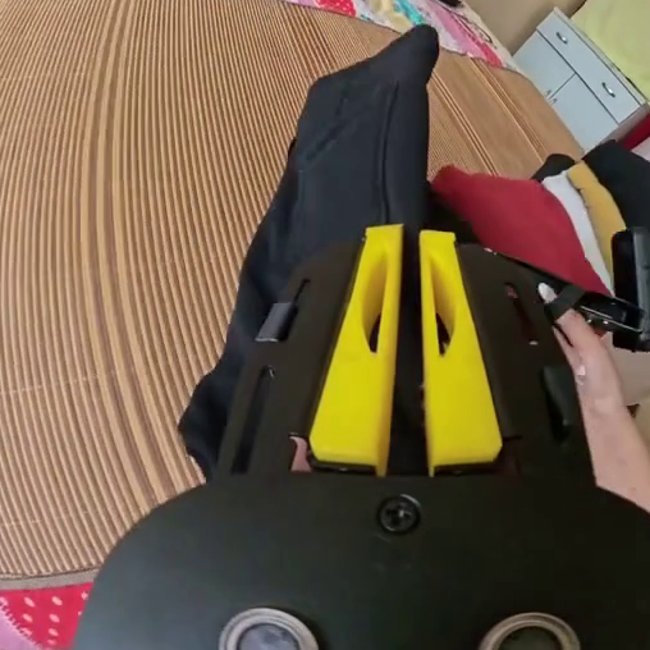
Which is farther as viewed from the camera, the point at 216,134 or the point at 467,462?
the point at 216,134

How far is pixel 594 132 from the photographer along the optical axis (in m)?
1.643

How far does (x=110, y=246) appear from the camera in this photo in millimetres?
361

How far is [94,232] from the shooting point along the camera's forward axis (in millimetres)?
358

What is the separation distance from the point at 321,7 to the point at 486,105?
56.4 cm

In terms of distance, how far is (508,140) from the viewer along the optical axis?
2.658ft

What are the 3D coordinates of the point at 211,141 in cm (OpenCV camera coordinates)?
(-16.8, -24.0, 45.2)

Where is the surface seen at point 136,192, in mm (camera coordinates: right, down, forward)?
(-231, -140, 389)

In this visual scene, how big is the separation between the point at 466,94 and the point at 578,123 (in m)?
1.671

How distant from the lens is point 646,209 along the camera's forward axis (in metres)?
0.518

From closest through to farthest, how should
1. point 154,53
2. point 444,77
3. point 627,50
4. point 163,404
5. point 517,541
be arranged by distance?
1. point 517,541
2. point 163,404
3. point 154,53
4. point 444,77
5. point 627,50

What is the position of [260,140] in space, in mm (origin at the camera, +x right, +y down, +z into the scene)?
(-107, -264, 489)

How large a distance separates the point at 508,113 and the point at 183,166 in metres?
0.990

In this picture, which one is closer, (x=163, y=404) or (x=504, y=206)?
(x=163, y=404)

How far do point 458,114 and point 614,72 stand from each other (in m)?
1.893

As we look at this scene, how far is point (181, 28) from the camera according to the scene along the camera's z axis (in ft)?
1.614

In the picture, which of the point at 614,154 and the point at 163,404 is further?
the point at 614,154

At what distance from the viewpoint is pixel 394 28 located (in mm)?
805

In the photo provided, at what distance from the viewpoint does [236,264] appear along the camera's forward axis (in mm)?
411

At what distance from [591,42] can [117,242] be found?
280.7 centimetres

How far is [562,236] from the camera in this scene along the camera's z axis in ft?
1.914

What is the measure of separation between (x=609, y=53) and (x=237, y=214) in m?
2.761

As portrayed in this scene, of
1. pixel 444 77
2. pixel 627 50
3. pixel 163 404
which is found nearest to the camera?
pixel 163 404
